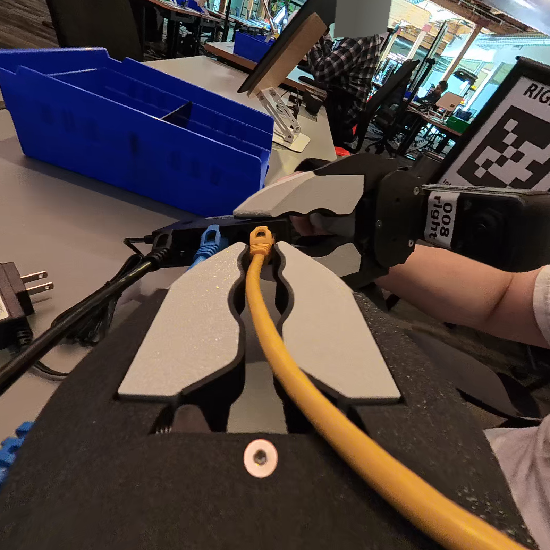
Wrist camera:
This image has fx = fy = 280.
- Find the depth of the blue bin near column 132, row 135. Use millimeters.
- 283mm
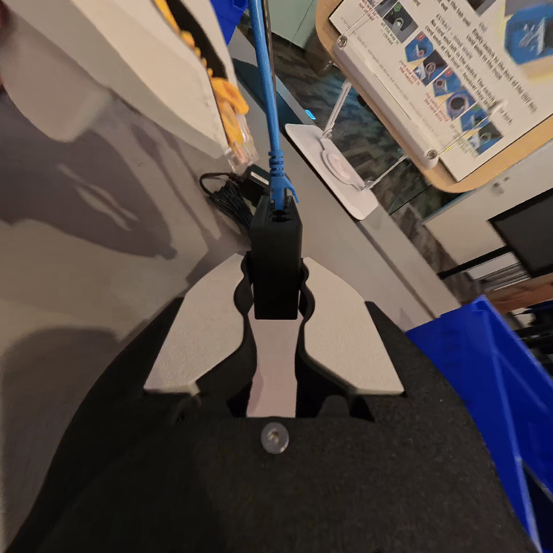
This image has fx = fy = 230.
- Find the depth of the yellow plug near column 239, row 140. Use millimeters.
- 83mm
